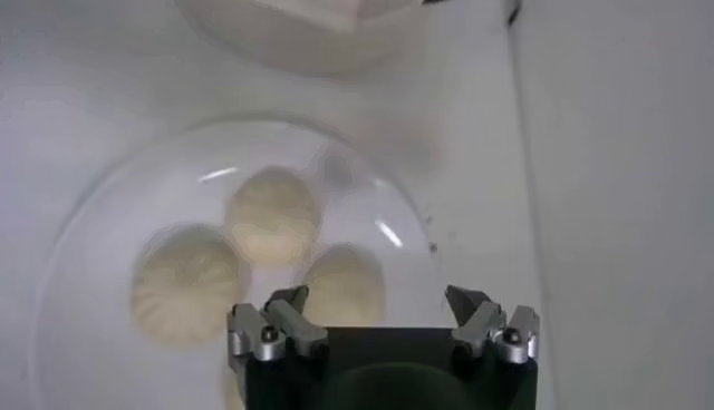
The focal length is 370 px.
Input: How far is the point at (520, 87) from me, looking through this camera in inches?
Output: 17
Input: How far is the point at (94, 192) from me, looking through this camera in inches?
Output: 11
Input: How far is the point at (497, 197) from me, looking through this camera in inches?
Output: 16
